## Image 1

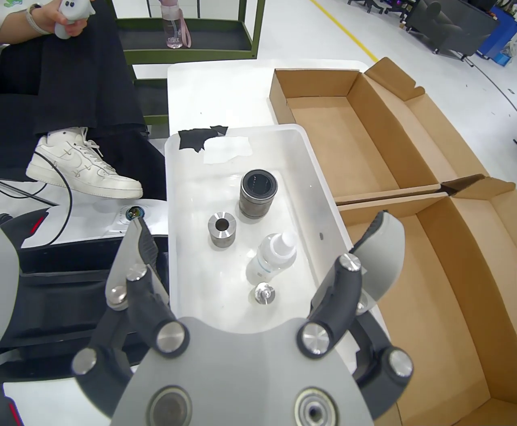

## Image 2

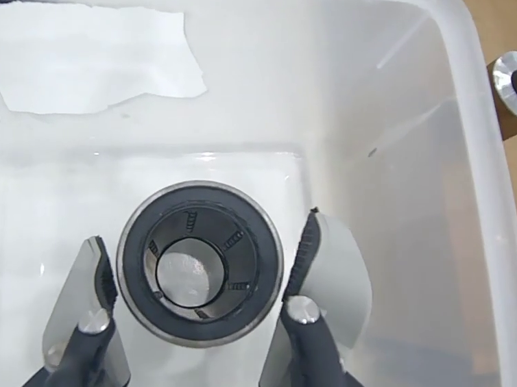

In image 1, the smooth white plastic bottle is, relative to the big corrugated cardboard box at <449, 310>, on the left.
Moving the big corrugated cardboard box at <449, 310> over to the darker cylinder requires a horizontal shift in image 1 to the left.
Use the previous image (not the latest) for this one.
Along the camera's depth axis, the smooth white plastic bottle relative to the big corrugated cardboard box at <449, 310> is closer.
